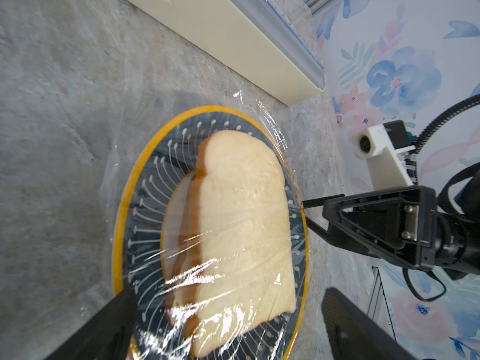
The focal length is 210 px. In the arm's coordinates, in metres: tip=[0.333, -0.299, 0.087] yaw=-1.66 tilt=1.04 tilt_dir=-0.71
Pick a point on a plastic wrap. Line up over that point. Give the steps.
Plastic wrap: at (148, 246)
Where the gripper would land: (197, 288)
Gap right in the picture ~ -0.029 m
Gap up in the picture ~ 0.021 m
Picture right, in the arm's axes = (cos(yaw), sin(yaw)) = (cos(-1.66), sin(-1.66)) = (-0.089, -0.996)
Picture up, in the arm's axes = (-sin(yaw), cos(yaw)) = (0.996, -0.089)
Move = gap right * picture right + gap up * picture up = -0.029 * (-0.089, -0.996) + 0.021 * (0.996, -0.089) = (0.023, 0.027) m
Goal = tip + move = (0.333, -0.299) + (0.023, 0.027) = (0.356, -0.272) m
Length of the move = sqrt(0.023**2 + 0.027**2) = 0.035 m
Lined up before the move (within 0.02 m)? 0.035 >= 0.02, so no
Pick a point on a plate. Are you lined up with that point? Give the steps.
Plate: at (174, 143)
Where the gripper would land: (197, 288)
Gap right in the picture ~ -0.020 m
Gap up in the picture ~ 0.076 m
Picture right, in the arm's axes = (cos(yaw), sin(yaw)) = (cos(-1.66), sin(-1.66)) = (-0.089, -0.996)
Picture up, in the arm's axes = (-sin(yaw), cos(yaw)) = (0.996, -0.089)
Move = gap right * picture right + gap up * picture up = -0.020 * (-0.089, -0.996) + 0.076 * (0.996, -0.089) = (0.077, 0.013) m
Goal = tip + move = (0.333, -0.299) + (0.077, 0.013) = (0.410, -0.286) m
Length of the move = sqrt(0.077**2 + 0.013**2) = 0.078 m
Lined up (within 0.02 m)? 0.078 >= 0.02, so no
